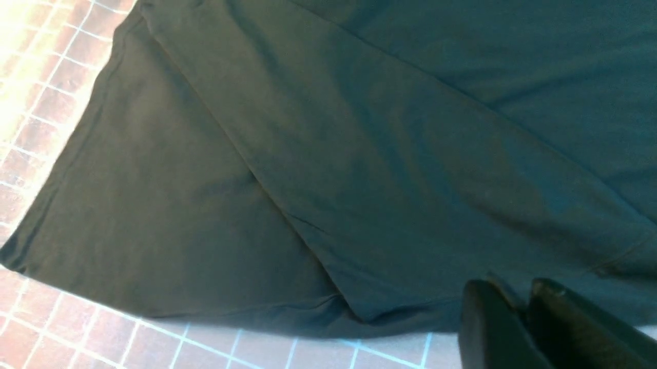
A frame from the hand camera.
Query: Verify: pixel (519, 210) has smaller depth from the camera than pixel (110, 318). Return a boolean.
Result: true
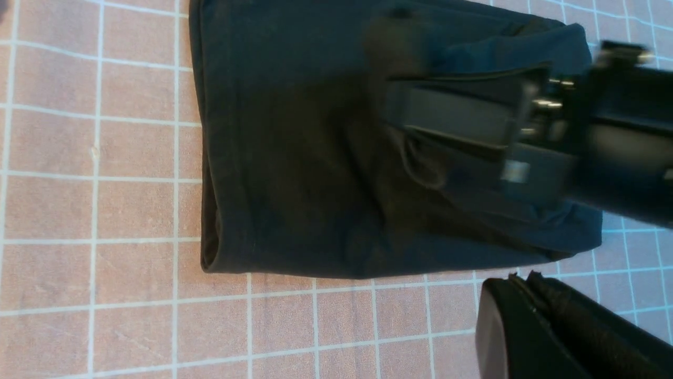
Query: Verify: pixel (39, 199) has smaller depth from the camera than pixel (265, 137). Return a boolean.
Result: true
